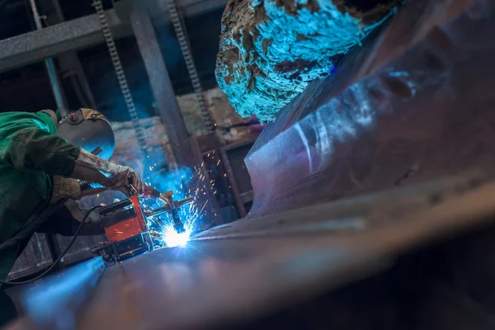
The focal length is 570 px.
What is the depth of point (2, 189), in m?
2.323
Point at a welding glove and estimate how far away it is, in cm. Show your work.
Pixel: (106, 172)
Endpoints: (75, 163), (143, 185)
Size in the image = √((143 − 75)² + (185 − 163)²) = 71 px
Physical size ≈ 31.9 cm
Depth = focal length × physical size / size in the image = 570 × 31.9 / 71 = 256.1 cm
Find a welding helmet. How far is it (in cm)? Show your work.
Pixel: (88, 132)
Endpoints: (60, 118), (115, 147)
Size in the image = √((115 − 60)² + (147 − 118)²) = 62 px
Physical size ≈ 30.6 cm
Depth = focal length × physical size / size in the image = 570 × 30.6 / 62 = 281.3 cm
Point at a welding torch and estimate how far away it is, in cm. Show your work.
Pixel: (167, 205)
Endpoints: (129, 185), (185, 228)
Size in the image = √((185 − 129)² + (228 − 185)²) = 71 px
Physical size ≈ 33.5 cm
Depth = focal length × physical size / size in the image = 570 × 33.5 / 71 = 268.9 cm
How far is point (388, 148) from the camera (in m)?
1.537
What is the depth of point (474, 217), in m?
1.197
